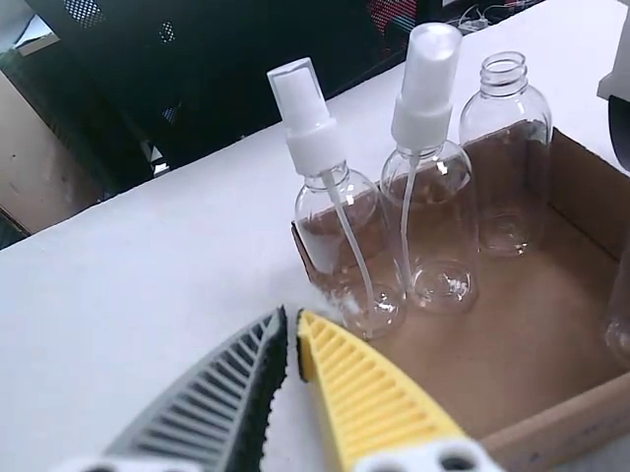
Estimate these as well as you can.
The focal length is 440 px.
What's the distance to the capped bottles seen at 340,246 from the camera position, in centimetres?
20.1 cm
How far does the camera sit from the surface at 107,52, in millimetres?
554 mm
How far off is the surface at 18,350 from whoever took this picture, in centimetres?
32.3 cm
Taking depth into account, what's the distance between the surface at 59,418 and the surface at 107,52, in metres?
0.455 m
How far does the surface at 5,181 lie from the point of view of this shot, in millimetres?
1134 mm
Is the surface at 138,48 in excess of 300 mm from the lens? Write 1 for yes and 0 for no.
1
